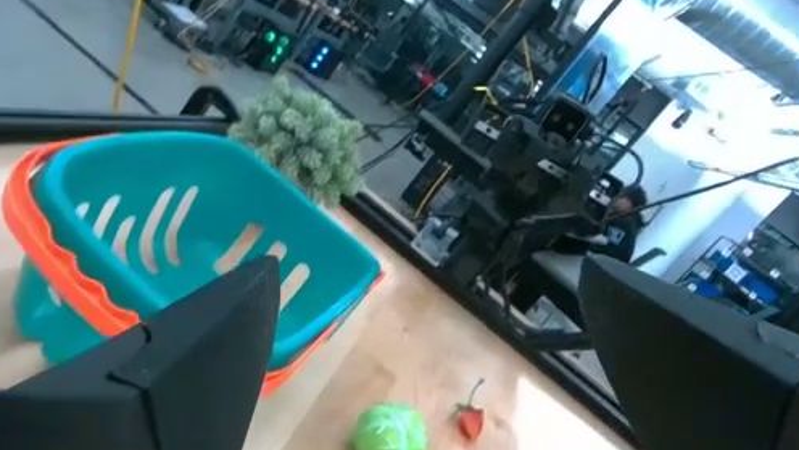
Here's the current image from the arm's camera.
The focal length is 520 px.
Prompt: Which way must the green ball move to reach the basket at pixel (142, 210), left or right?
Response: left

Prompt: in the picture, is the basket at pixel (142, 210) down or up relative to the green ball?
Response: up

